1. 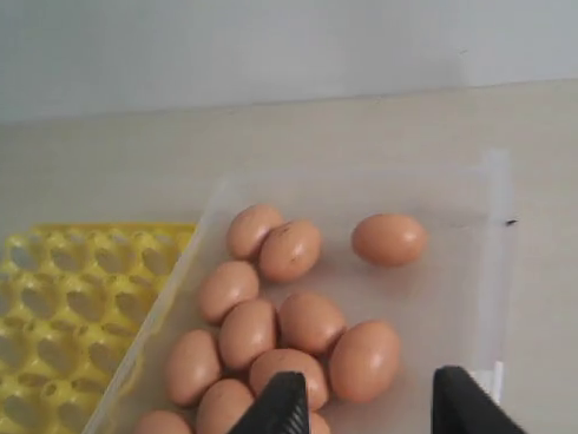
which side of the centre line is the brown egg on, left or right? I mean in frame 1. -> Right
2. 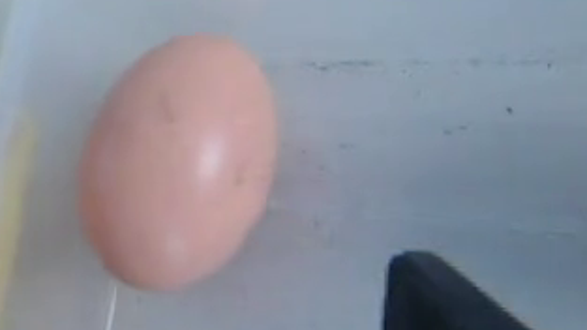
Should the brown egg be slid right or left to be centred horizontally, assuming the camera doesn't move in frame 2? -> Right
